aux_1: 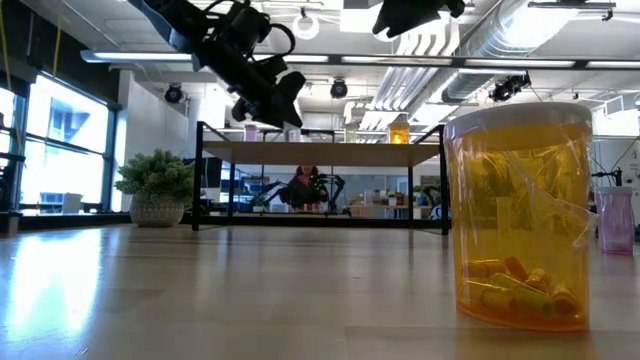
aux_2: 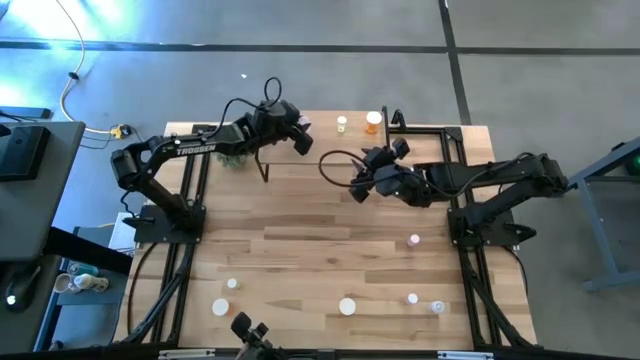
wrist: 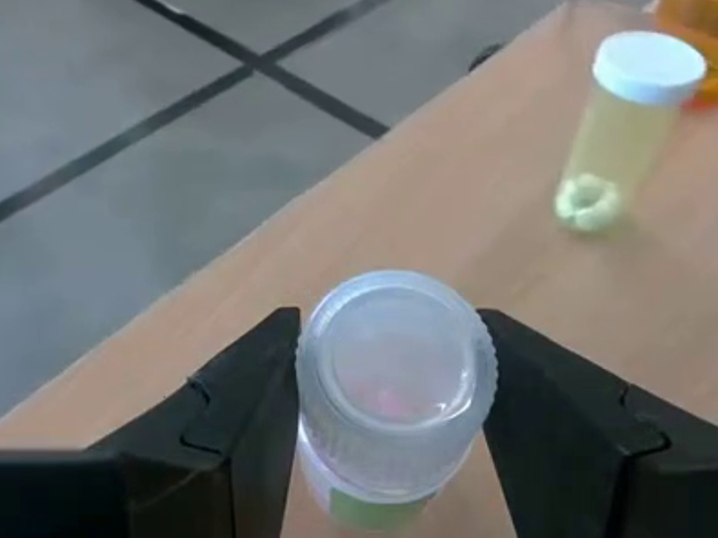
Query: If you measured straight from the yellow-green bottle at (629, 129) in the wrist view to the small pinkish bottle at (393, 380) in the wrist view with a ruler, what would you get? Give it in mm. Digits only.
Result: 117
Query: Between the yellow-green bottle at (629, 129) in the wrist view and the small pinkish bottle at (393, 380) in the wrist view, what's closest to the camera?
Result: small pinkish bottle
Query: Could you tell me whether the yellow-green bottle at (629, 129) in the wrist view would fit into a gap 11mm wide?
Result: nope
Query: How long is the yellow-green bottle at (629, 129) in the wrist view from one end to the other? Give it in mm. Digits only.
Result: 61
